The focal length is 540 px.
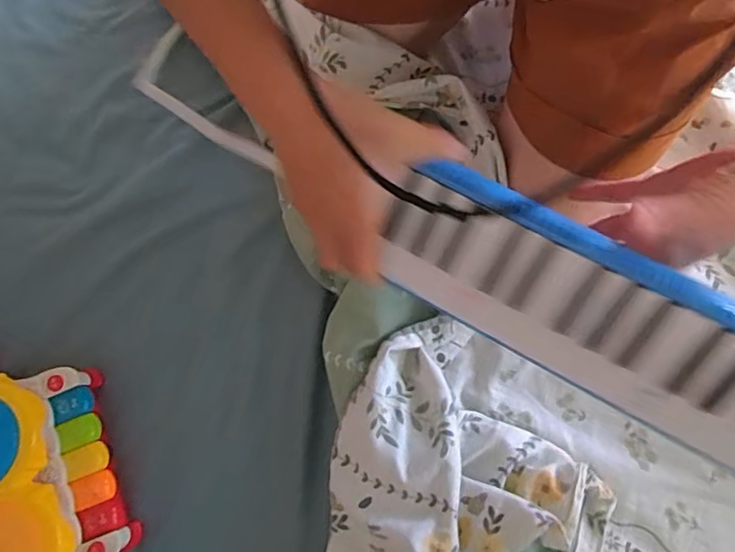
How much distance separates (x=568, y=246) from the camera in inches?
13.82

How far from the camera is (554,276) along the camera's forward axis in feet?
1.179

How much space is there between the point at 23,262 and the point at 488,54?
0.580 metres

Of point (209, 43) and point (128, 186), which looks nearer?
point (209, 43)

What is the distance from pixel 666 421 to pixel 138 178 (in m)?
0.552

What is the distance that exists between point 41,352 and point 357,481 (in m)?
0.346

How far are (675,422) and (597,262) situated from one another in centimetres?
11.7

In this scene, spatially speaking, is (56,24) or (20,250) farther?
(56,24)

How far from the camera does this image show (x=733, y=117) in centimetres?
59.2

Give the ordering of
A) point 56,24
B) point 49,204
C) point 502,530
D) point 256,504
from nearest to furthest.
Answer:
point 502,530, point 256,504, point 49,204, point 56,24

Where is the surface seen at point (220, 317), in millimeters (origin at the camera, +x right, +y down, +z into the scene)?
(-154, 42, 572)

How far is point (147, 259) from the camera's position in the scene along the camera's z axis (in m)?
0.591

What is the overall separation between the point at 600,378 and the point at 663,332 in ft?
0.168

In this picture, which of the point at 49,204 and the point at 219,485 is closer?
the point at 219,485

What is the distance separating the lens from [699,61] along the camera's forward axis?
42.8 centimetres

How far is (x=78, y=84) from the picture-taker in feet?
2.081

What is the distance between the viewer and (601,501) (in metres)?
0.509

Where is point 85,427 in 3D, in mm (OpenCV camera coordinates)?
(-266, 142, 517)

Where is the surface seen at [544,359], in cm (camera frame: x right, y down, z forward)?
(12.2, 5.7, 38.4)

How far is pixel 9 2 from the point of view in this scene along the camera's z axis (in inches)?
26.23

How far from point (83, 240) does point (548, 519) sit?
0.536 metres

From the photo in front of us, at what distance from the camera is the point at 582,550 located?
49.5 centimetres

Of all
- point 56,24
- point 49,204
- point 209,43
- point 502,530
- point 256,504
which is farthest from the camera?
point 56,24
